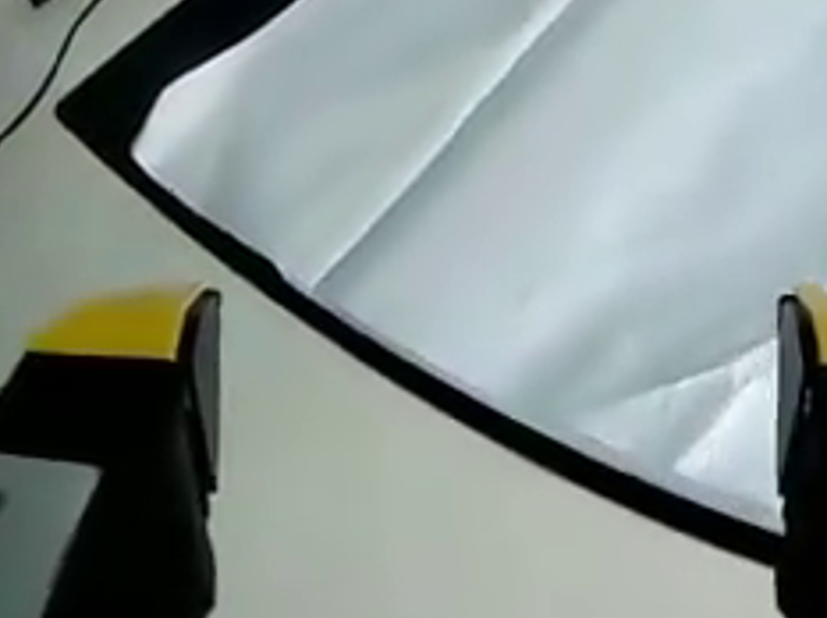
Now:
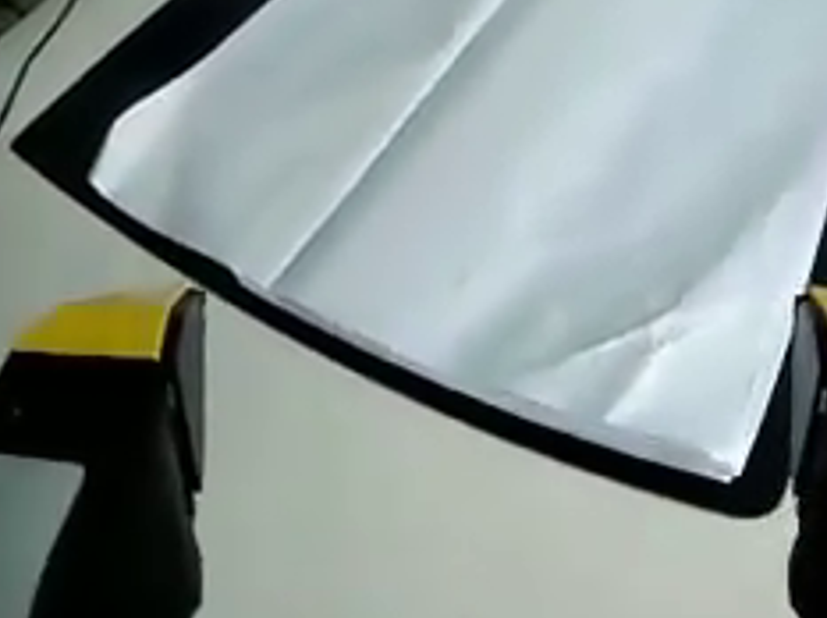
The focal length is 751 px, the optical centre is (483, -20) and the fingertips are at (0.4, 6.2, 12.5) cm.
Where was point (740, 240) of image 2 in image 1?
out of view
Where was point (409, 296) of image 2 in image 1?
[468, 310]
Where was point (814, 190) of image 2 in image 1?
out of view
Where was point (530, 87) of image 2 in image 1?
[613, 79]
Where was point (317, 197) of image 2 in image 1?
[374, 189]
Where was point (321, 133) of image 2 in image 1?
[381, 118]
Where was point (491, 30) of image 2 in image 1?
[572, 14]
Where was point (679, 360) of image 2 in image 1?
[762, 402]
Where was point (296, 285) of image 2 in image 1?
[343, 288]
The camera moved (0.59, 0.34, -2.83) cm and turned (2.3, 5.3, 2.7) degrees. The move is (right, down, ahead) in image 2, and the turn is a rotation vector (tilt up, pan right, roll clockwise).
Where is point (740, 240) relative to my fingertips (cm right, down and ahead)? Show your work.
Same point in image 1: out of view, so can't triangulate
Depth ≈ 23.2 cm
Right of the camera ≈ 8.7 cm
Down from the camera ≈ 8.8 cm
From the fingertips = (right, down, depth) - fingertips = (8.7, 8.8, 23.2) - (0.4, 6.2, 12.5) = (8.3, 2.6, 10.7) cm
Would closing now pinch that exact spot? no
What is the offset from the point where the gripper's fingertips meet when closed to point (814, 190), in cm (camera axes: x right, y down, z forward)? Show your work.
Same point in image 1: out of view, so can't triangulate
Depth ≈ 24.2 cm
Right of the camera ≈ 11.8 cm
Down from the camera ≈ 7.5 cm
From the fingertips = (right, down, depth) - fingertips = (11.8, 7.5, 24.2) - (0.4, 6.2, 12.5) = (11.4, 1.3, 11.7) cm
Would closing now pinch that exact spot? no
